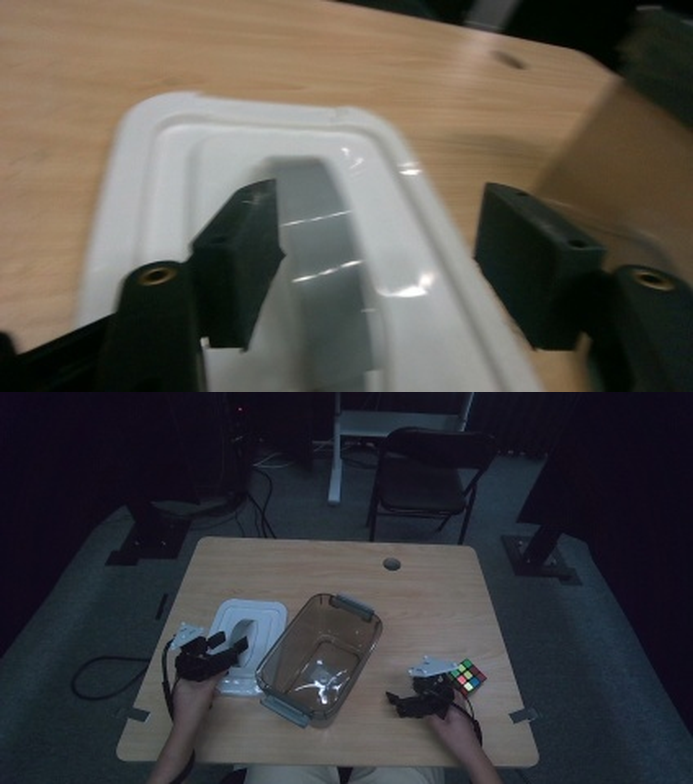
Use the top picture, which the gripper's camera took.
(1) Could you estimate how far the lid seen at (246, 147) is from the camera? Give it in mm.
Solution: Approximately 213 millimeters.
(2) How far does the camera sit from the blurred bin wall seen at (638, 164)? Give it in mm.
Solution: Approximately 193 millimeters.
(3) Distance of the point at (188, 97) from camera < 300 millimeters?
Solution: Yep.
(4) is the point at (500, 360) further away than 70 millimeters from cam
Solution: Yep.
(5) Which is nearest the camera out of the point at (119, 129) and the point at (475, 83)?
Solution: The point at (119, 129).
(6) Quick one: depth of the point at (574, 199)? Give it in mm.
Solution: Approximately 228 millimeters.
